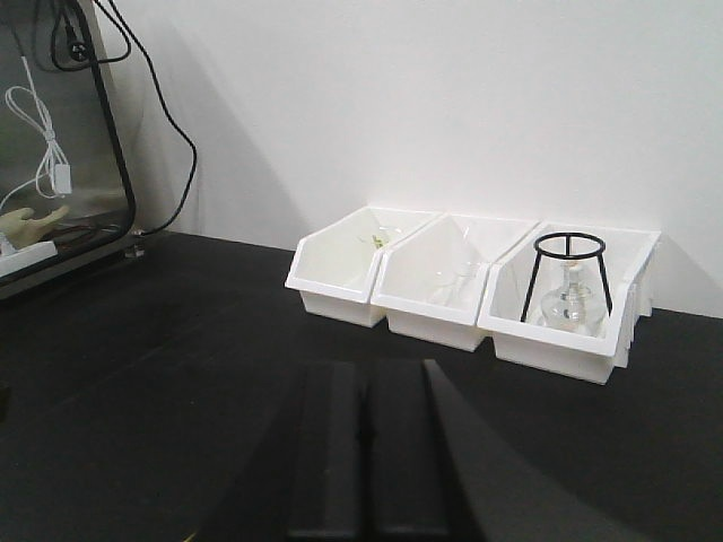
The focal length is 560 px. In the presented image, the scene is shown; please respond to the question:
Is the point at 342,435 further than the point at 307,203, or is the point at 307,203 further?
the point at 307,203

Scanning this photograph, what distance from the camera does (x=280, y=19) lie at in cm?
97.0

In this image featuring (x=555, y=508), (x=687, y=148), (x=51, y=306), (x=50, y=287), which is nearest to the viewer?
(x=555, y=508)

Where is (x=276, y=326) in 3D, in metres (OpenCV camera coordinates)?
(-0.133, 0.113, 0.856)

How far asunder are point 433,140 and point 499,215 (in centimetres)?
15.7

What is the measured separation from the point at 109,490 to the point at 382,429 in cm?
57.9

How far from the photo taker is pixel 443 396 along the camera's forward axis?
10.0cm

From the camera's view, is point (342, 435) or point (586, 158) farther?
point (586, 158)

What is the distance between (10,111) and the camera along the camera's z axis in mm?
1029

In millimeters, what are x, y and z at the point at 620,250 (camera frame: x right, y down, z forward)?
(345, -4, 756)

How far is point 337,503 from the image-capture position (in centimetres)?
7.2

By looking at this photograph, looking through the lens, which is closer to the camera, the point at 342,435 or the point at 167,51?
the point at 342,435

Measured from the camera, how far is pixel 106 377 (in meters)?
0.774

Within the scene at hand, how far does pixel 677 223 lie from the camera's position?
2.377 feet

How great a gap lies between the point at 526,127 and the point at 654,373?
0.362 meters

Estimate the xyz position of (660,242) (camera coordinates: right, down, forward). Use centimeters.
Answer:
(39.1, -1.4, 74.2)

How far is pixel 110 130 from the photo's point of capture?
1.138 metres

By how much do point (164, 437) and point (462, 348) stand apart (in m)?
0.376

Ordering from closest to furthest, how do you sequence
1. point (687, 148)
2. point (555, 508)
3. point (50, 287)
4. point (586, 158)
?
point (555, 508), point (687, 148), point (586, 158), point (50, 287)

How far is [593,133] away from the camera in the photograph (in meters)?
0.744

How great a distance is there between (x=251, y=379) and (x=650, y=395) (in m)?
0.467

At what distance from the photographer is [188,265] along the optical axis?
114.7cm

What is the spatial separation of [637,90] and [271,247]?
2.484ft
